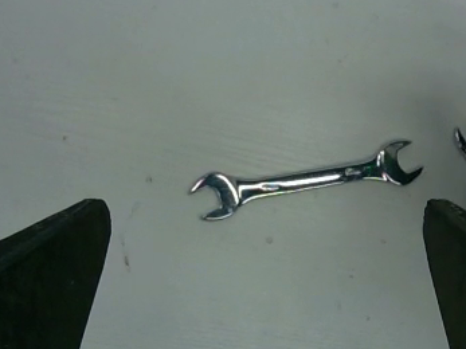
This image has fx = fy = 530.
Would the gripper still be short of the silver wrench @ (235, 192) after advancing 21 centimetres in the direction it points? no
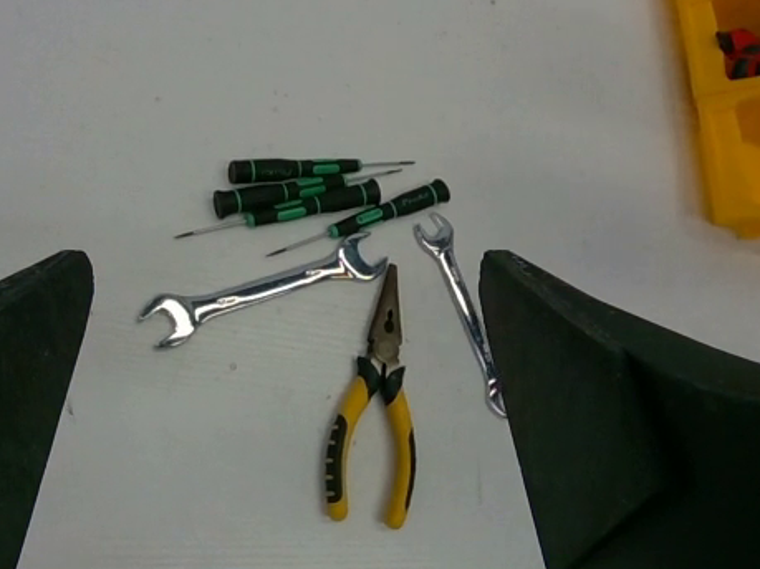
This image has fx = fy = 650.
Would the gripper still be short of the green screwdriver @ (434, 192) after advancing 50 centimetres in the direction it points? no
